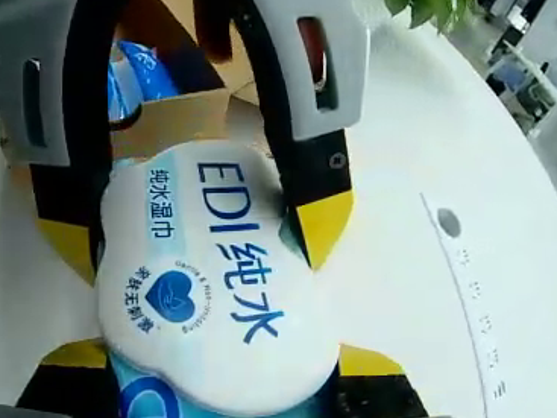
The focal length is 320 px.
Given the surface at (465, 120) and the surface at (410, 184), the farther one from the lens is the surface at (465, 120).
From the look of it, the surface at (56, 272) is 18.4 centimetres from the camera.
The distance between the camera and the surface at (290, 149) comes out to 8.8 centimetres.
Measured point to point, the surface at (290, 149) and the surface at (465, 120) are 60.5 centimetres apart.
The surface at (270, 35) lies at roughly 6.4 centimetres from the camera.
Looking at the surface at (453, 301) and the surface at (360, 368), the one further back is the surface at (453, 301).
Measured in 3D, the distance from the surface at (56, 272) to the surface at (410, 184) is 36.9 centimetres.
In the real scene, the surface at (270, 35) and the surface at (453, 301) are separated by 32.9 centimetres, point to point.
